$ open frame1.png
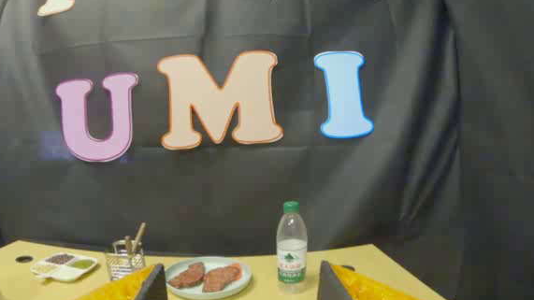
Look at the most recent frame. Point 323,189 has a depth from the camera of 94.6 cm.
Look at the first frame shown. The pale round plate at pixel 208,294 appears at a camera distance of 54.4 cm.
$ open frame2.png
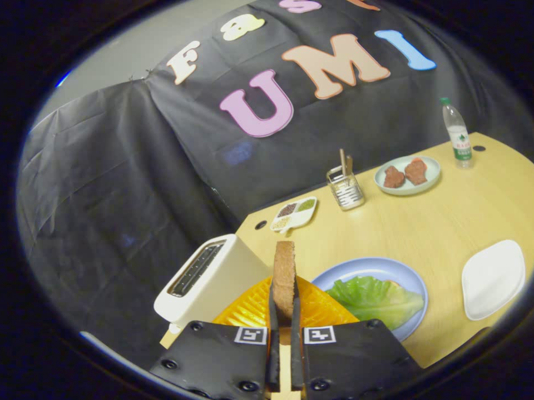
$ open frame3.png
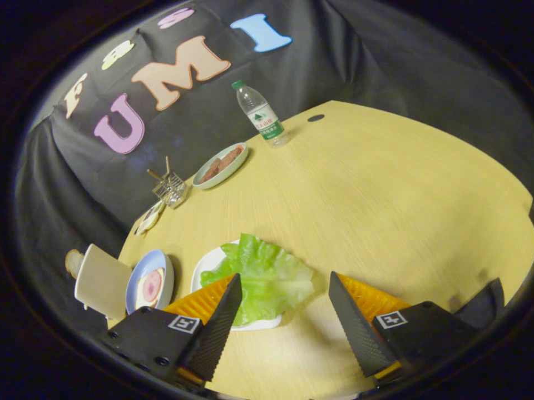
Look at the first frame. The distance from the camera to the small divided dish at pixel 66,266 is 64.0 cm.
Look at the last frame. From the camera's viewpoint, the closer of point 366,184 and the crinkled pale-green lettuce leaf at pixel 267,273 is the crinkled pale-green lettuce leaf at pixel 267,273.
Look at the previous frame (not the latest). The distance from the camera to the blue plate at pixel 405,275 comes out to 18.5 cm.
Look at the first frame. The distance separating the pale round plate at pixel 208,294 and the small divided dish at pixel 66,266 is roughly 43.3 cm.
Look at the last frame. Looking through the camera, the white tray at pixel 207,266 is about 25.3 cm away.
